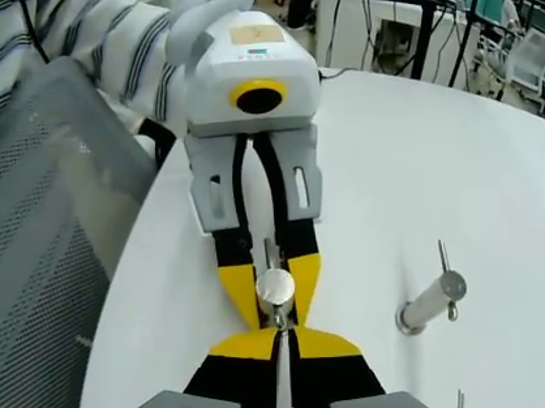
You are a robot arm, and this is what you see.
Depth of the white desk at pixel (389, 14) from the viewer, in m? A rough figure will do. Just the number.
1.41
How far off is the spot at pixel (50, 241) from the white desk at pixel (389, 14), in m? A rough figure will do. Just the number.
2.03
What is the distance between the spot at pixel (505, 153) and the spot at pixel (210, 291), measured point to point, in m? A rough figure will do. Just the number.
0.44
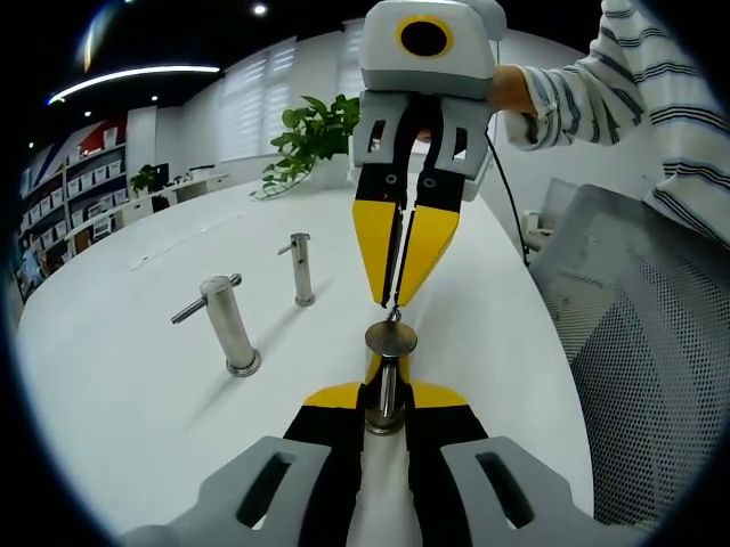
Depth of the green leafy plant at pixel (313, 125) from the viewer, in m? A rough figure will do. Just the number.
0.66
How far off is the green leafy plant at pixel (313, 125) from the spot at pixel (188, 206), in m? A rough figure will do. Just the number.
0.52
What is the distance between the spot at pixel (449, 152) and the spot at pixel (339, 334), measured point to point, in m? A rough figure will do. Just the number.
0.15
